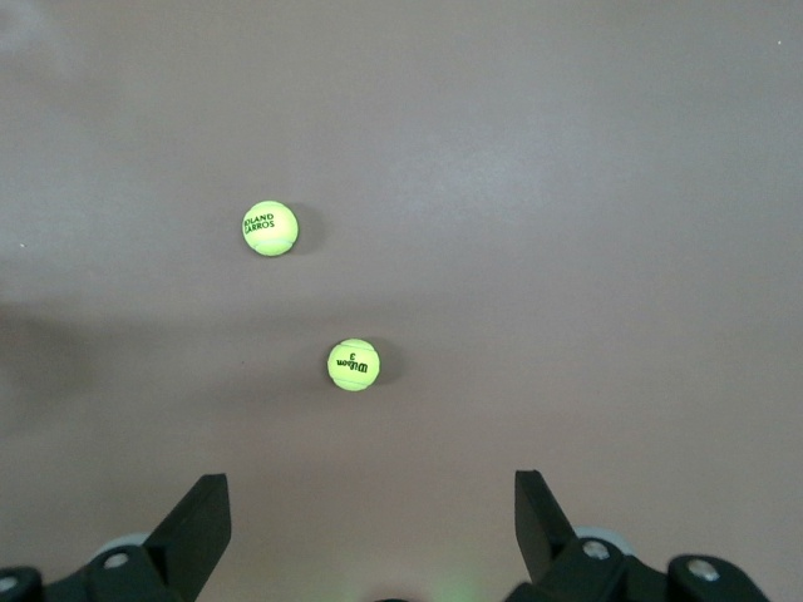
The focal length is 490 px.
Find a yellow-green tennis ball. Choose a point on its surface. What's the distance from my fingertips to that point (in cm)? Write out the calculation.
Where the fingertips would meet: pixel (372, 479), depth ≈ 16.4 cm
Yellow-green tennis ball: pixel (269, 225), depth ≈ 59.0 cm
Ahead = object depth - fingertip depth = 59.0 - 16.4 = 42.6 cm
Right of the fingertips ≈ -15.4 cm
Down from the fingertips ≈ -15.5 cm
Total distance = √(ahead² + right² + down²) = √(42.6² + (-15.4)² + (-15.5)²) = 47.9 cm
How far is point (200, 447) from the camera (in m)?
0.70
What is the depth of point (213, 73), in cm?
62.2
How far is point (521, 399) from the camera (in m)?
0.69
